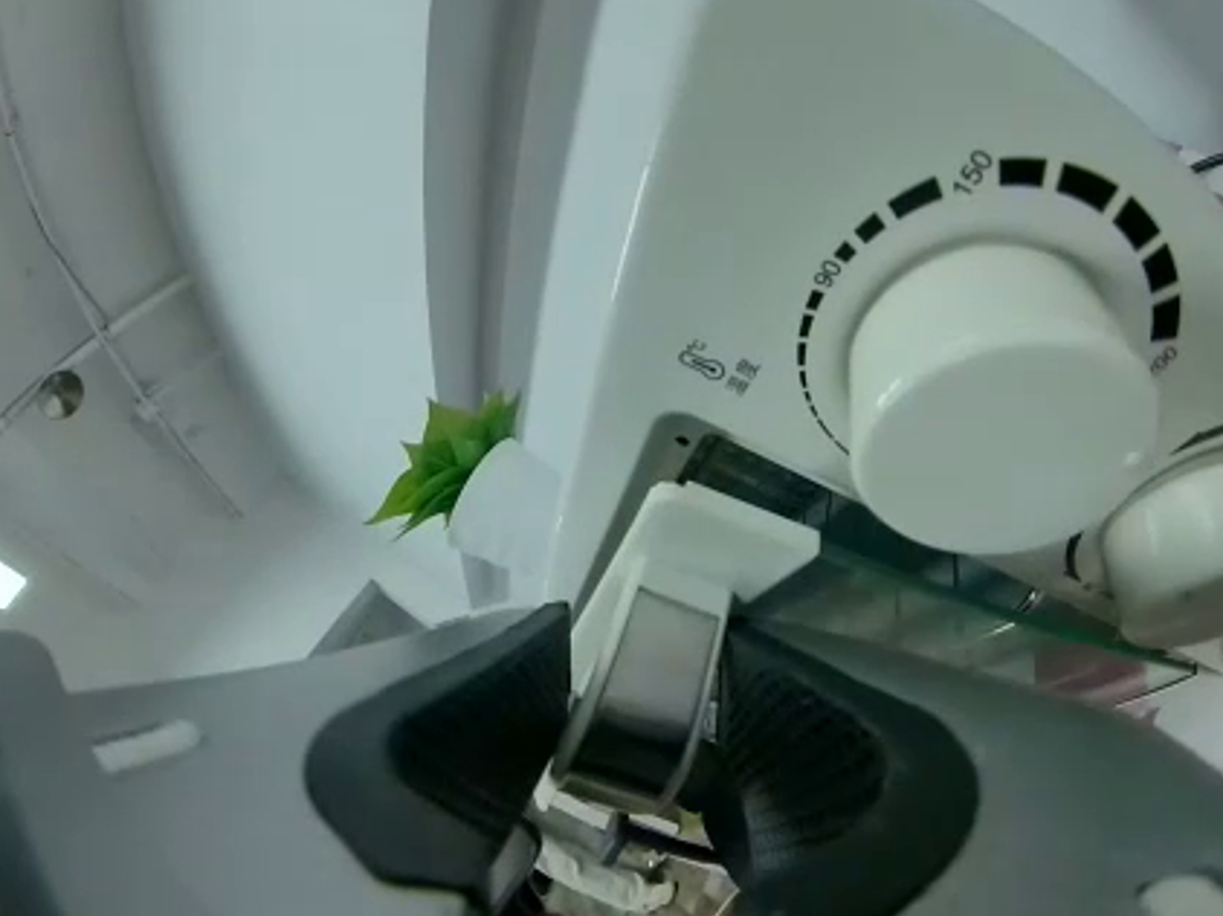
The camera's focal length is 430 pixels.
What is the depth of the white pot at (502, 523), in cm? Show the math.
True size ≈ 9.0 cm
Opposite edges: (491, 560), (532, 452)
Apparent size = √((532 − 491)² + (560 − 452)²) = 116 px
Depth = focal length × true size / apparent size = 430 × 9.0 / 116 = 33.4 cm
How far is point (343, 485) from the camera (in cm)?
187.7
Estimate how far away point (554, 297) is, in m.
0.82
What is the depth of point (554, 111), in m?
0.58
